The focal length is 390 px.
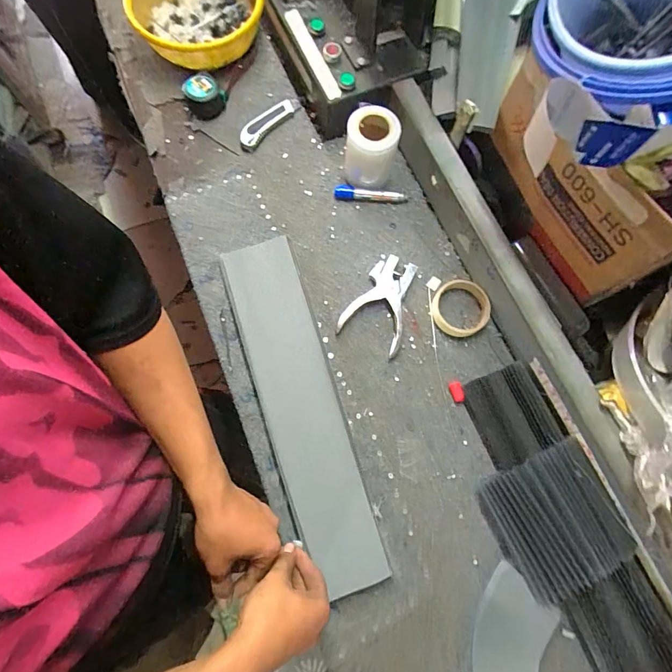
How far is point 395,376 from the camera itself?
0.582m

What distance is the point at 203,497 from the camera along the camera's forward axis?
0.401 metres

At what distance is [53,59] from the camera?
71.15 inches

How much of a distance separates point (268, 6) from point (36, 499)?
865 millimetres

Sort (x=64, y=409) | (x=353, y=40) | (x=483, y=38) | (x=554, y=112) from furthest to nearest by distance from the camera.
(x=353, y=40)
(x=483, y=38)
(x=554, y=112)
(x=64, y=409)

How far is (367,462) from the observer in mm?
547

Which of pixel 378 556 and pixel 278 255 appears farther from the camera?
pixel 278 255

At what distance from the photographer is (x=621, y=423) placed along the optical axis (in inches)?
18.94

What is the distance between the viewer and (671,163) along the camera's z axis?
42.5 centimetres

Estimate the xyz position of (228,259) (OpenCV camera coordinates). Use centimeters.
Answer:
(-16.9, -12.1, 61.5)

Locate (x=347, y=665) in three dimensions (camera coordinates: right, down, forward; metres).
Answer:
(0.014, 0.408, 0.482)

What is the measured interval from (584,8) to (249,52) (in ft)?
1.822

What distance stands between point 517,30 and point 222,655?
804 mm

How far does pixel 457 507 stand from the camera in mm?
530

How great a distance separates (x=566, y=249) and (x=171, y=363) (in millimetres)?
542

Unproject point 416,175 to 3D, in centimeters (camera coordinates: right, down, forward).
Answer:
(13.9, -27.6, 66.6)

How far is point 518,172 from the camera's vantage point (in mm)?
587

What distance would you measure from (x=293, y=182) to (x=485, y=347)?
42.3 centimetres

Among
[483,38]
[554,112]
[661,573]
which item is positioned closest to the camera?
[554,112]

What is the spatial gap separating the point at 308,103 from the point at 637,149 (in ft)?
1.743

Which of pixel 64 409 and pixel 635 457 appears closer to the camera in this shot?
pixel 64 409

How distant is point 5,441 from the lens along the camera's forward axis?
229 mm

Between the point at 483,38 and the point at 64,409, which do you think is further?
the point at 483,38
